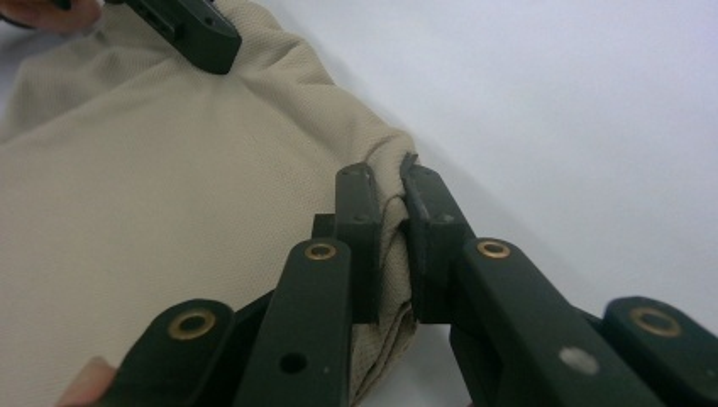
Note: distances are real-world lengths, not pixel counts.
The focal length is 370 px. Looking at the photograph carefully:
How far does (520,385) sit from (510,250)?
2.7 cm

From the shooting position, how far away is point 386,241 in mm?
89

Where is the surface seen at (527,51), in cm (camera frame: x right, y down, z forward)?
(6.8, -6.1, 14.7)

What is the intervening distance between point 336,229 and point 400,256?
20mm

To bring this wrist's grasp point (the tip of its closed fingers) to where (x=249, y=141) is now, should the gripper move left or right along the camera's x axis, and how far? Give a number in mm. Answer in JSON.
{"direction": "left", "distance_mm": 49}

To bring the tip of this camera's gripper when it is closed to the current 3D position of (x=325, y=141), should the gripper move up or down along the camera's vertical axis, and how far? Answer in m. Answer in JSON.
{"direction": "up", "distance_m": 0.027}

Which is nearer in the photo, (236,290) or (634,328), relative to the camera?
(634,328)

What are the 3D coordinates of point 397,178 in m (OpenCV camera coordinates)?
(0.010, -0.006, 0.099)

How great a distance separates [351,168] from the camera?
102 mm

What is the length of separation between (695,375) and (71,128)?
0.204 m

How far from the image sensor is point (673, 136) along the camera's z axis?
120 mm

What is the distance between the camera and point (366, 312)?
8.0cm

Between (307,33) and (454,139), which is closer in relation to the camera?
(454,139)

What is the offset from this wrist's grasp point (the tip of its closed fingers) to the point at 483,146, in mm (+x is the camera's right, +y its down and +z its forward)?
(35, -27, 18)

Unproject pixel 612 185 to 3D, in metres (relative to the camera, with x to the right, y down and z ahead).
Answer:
(0.081, -0.006, 0.116)

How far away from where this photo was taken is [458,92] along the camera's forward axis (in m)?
0.143

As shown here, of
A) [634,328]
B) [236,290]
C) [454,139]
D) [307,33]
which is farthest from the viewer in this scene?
[307,33]

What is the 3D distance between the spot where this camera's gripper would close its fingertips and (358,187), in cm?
2.4

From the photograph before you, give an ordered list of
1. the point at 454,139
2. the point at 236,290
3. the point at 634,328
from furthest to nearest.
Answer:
the point at 454,139
the point at 236,290
the point at 634,328

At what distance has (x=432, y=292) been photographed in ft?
0.258

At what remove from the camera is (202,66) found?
5.78 inches

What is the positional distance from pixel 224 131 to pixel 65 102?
0.267ft

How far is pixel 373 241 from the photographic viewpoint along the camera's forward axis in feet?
0.255

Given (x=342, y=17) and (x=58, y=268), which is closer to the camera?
(x=58, y=268)

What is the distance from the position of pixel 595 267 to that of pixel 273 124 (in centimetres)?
11.5

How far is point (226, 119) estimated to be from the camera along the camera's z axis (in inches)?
5.65

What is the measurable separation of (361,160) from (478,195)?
0.042 metres
